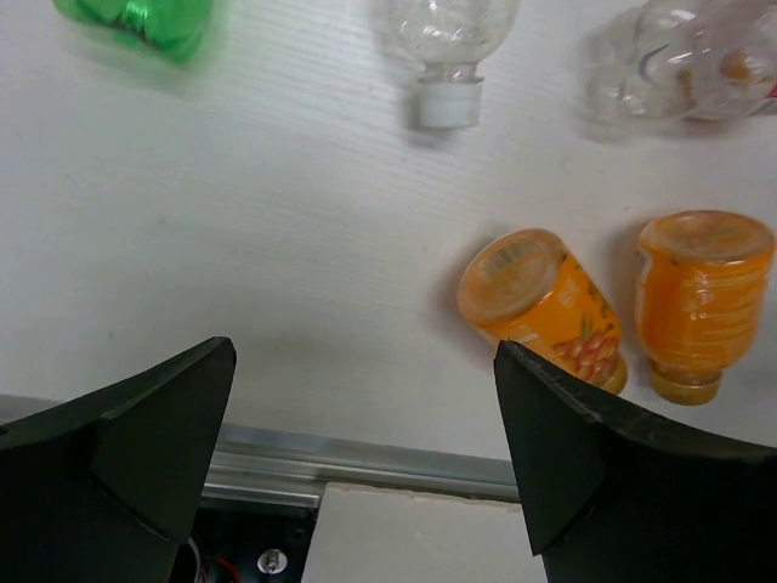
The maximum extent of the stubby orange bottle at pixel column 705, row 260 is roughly 12.6 cm.
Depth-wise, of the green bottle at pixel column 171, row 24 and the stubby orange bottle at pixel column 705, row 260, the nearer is the green bottle.
